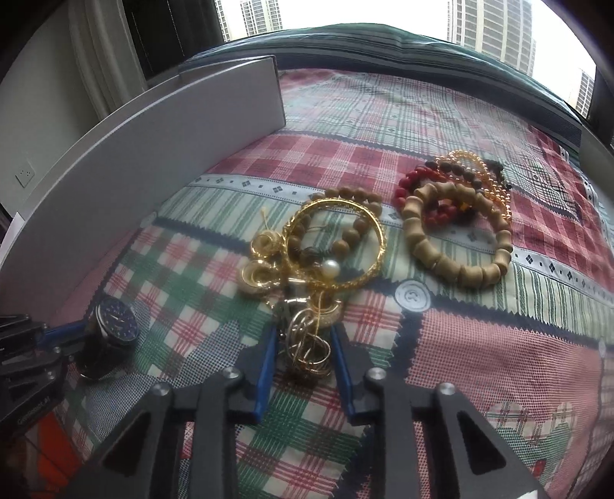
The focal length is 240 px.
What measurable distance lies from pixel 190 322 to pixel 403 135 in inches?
11.03

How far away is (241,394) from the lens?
71 mm

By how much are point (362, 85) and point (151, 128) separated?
356 millimetres

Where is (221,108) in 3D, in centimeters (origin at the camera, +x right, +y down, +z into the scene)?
(-8.1, -15.7, 18.8)

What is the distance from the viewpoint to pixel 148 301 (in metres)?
0.15

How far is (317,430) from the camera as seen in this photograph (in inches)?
3.73

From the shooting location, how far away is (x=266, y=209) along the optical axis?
178mm

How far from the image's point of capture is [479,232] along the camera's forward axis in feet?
0.47

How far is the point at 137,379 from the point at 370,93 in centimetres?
47.1

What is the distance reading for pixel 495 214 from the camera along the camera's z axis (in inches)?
5.00

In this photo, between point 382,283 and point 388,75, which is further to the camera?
point 388,75

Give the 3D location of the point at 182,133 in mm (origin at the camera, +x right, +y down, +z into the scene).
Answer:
(-114, -125, 178)

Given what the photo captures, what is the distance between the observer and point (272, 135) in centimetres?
24.6

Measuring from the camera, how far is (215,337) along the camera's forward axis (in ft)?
0.42

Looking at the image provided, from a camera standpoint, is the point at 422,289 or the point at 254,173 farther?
the point at 254,173

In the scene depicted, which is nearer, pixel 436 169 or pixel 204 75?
pixel 436 169

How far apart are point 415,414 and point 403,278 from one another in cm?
8.5

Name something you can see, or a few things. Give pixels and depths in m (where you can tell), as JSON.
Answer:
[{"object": "gold bangle", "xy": [338, 246]}, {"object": "pearl", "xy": [331, 268], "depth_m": 0.135}, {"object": "blue dial", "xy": [116, 321], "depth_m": 0.118}, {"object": "tan barrel-bead bracelet", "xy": [457, 238]}]
